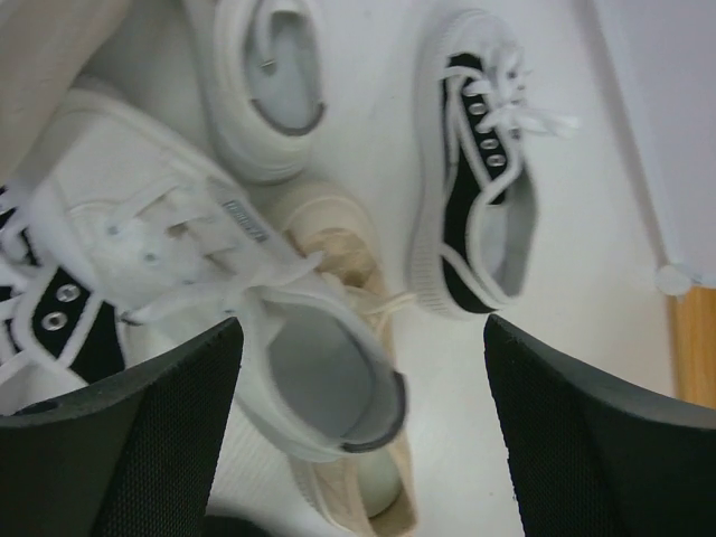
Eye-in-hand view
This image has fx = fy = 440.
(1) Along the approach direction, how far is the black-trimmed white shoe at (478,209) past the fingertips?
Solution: around 0.135 meters
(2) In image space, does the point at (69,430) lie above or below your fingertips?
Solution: below
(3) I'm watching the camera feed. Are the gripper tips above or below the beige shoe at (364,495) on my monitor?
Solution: above
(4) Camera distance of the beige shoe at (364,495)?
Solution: around 0.298 meters
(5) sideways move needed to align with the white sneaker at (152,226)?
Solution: left 0.091 meters
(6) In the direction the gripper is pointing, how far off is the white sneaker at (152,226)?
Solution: around 0.055 meters
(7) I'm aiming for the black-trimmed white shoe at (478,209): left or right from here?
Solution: right
